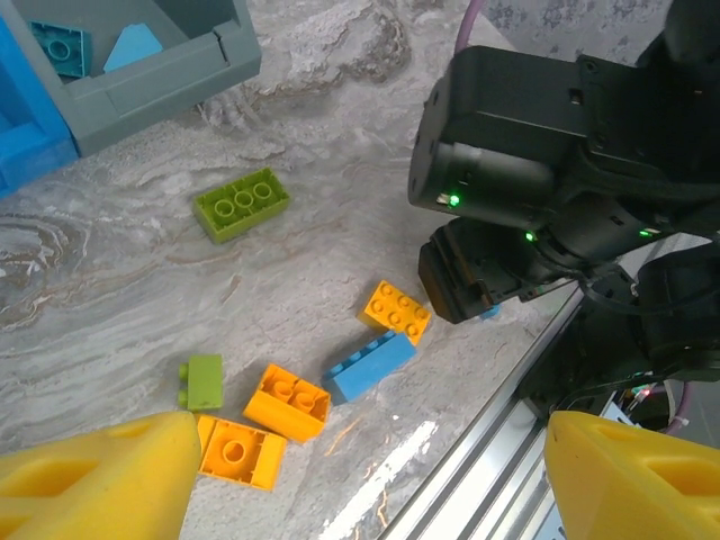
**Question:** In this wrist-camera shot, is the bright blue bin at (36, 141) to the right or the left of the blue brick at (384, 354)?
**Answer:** Left

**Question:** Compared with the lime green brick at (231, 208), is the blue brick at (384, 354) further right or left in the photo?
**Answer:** Right

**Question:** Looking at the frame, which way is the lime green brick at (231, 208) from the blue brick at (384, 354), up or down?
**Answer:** Up

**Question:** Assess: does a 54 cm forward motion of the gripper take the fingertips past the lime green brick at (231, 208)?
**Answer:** Yes

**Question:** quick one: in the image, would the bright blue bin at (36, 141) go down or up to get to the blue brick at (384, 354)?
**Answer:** Down

